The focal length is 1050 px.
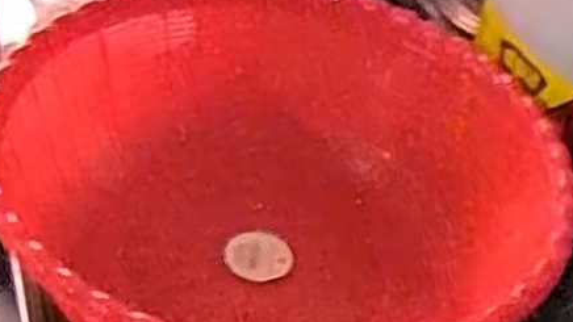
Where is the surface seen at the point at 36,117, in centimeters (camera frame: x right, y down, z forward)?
(-16.3, -2.8, 67.3)

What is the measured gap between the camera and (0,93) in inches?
25.51

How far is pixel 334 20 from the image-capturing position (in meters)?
0.77

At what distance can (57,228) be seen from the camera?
0.69 meters

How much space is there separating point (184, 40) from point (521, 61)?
235 mm

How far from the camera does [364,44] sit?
2.529 ft

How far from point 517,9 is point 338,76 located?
0.435 ft

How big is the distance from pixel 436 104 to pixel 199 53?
175 mm

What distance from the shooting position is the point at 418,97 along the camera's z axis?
76.3cm

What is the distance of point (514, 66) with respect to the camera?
725 mm

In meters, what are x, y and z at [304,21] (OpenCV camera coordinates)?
(0.012, -0.102, 0.775)

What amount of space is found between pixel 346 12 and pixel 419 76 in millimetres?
72

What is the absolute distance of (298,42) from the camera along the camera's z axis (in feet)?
2.54

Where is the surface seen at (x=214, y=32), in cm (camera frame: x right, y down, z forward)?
(-5.2, -9.4, 76.4)

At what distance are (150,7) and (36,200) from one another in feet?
0.55

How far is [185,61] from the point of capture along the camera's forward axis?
762 mm

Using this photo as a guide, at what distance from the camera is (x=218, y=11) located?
76.1cm

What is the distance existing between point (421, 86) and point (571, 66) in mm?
108
